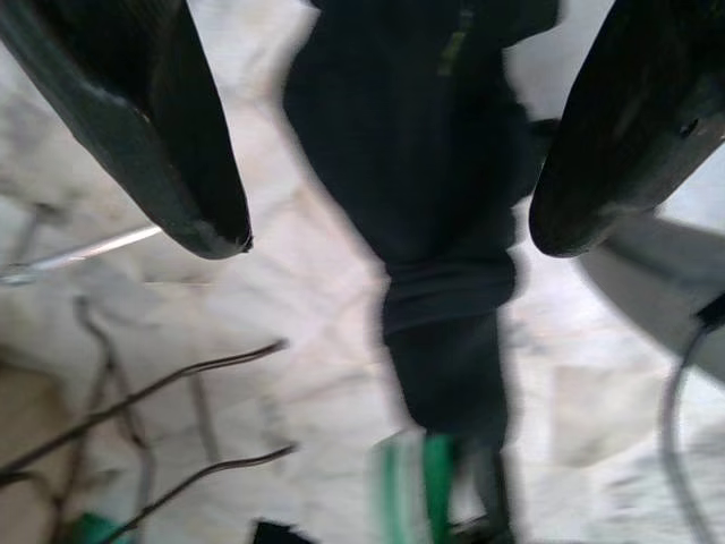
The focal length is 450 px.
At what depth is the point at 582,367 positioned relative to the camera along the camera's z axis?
3.097 feet

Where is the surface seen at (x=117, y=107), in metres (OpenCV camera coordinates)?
(-0.031, -0.022, 0.055)

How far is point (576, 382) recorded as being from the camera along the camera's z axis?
963 millimetres

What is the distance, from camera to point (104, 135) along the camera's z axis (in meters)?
0.059

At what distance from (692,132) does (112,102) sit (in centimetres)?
7.5

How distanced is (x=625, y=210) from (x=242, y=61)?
91.4 centimetres

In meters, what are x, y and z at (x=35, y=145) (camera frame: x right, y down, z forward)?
(-0.727, -0.306, 0.988)

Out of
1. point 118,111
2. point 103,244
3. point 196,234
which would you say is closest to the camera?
point 118,111

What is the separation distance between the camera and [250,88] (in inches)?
34.06

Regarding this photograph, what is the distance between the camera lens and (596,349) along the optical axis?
0.921 m

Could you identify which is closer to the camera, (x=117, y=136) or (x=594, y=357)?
(x=117, y=136)

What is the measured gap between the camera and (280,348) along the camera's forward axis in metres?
1.137

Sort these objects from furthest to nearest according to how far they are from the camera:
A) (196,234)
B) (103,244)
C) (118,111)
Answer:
(103,244) > (196,234) > (118,111)

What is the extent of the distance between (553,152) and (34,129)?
1199 mm

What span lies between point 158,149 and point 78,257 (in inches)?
37.93

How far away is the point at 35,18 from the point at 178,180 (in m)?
0.025

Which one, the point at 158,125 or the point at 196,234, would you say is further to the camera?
the point at 196,234

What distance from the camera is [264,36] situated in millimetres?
816

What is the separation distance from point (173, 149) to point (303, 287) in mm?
988

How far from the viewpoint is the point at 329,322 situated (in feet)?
3.545

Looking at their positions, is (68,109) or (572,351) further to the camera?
(572,351)

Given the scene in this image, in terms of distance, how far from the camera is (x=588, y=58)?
0.080 metres

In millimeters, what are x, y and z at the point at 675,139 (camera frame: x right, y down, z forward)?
(43, -20, 61)
